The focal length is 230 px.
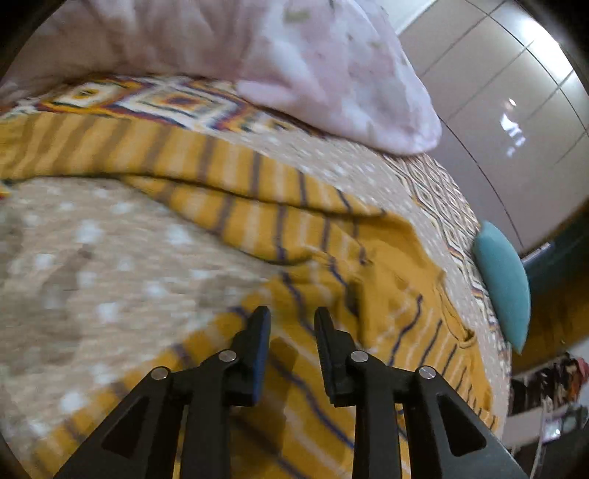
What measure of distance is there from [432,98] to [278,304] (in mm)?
2044

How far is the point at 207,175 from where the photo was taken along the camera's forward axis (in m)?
0.151

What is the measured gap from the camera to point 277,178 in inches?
7.20

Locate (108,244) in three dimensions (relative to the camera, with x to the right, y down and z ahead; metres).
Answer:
(-0.110, -0.006, 0.104)

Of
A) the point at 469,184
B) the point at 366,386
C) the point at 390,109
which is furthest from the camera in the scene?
the point at 469,184

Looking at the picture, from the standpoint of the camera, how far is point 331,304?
155 millimetres

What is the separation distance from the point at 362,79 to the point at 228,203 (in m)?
0.326

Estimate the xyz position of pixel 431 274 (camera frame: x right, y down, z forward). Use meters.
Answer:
(0.189, 0.028, 0.259)

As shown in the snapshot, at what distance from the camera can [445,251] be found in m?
0.367

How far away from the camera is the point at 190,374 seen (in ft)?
0.220

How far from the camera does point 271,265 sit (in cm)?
15.6

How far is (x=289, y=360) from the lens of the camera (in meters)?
0.125

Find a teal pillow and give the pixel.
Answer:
(504, 284)

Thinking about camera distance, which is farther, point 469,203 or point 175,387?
point 469,203

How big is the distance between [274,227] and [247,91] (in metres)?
0.243

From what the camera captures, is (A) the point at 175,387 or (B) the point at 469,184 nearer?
(A) the point at 175,387

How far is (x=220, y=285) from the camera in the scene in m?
0.132

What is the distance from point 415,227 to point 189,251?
1.110 ft
